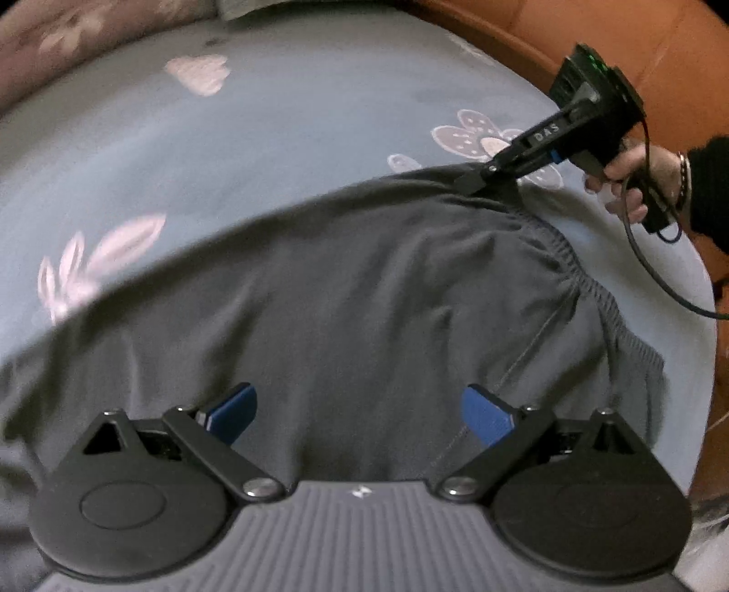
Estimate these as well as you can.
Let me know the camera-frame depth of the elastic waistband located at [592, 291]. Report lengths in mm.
About 232 millimetres

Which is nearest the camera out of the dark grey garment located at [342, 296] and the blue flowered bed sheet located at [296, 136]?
The dark grey garment

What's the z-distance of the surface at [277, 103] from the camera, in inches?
About 11.6 inches

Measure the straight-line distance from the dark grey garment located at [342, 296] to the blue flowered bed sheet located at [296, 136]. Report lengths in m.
About 0.166 metres

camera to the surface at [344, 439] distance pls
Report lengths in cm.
About 17.2 centimetres

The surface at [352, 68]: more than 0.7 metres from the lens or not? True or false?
False

